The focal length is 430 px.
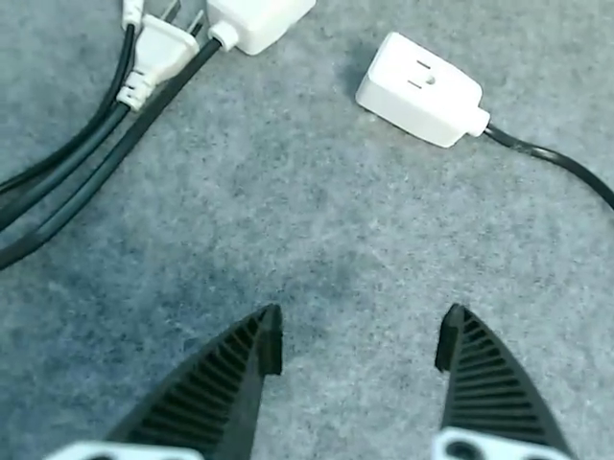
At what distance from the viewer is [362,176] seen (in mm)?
187

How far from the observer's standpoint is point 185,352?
0.491 feet

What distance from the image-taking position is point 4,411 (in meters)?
0.13

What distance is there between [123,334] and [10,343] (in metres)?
0.04

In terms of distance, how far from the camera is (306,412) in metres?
0.15

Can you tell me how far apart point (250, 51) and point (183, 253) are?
10.0cm

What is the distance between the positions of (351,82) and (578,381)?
0.16 metres

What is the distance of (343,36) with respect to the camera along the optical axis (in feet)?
0.70

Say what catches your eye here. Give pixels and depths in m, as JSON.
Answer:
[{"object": "plug", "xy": [158, 50], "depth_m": 0.176}]

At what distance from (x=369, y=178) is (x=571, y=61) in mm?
147

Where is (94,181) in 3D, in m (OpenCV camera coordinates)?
(-0.083, -0.018, 0.162)

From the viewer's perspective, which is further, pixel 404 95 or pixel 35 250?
pixel 404 95

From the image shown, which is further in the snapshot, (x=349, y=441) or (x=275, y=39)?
(x=275, y=39)

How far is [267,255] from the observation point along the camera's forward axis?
167 millimetres

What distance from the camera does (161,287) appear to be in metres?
0.16

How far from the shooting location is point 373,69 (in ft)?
0.61

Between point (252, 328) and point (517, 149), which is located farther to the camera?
point (517, 149)

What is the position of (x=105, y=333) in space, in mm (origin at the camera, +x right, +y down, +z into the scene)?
(-72, 35, 147)
